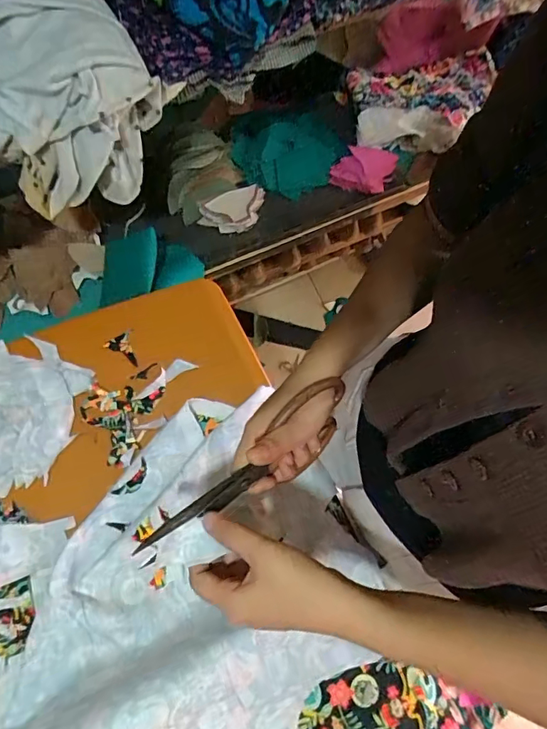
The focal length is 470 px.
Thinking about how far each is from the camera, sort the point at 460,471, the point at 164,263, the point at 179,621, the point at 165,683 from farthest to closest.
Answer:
the point at 164,263 → the point at 179,621 → the point at 165,683 → the point at 460,471

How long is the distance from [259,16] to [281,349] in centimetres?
88.8

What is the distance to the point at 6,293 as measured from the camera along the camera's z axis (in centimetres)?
72.4

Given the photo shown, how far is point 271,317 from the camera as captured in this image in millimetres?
1325

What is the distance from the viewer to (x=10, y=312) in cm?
71.5

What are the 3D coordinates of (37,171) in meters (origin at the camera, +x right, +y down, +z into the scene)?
(-0.261, -0.214, 0.517)

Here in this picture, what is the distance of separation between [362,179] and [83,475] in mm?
622

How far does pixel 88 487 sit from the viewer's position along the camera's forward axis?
53.7 cm

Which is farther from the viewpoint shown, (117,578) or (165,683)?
(117,578)

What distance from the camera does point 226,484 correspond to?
359 millimetres

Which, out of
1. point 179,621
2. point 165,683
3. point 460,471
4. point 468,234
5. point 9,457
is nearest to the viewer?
point 460,471

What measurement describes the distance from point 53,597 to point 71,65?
52.4 cm

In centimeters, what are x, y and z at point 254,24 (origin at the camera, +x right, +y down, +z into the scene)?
(-2.0, -35.3, 48.5)

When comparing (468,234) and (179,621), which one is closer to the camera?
(468,234)

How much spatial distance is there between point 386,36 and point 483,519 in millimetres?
903

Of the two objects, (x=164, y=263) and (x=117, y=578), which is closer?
(x=117, y=578)

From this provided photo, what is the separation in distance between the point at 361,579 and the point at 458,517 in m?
0.223

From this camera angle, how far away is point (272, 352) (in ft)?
4.299

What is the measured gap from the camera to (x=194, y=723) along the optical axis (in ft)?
1.364

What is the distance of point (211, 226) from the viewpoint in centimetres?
76.4

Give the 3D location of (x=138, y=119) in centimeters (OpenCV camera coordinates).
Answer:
(-15.2, -27.7, 52.7)

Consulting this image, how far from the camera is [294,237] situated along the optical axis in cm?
79.1

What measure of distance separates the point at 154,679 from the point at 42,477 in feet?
0.833
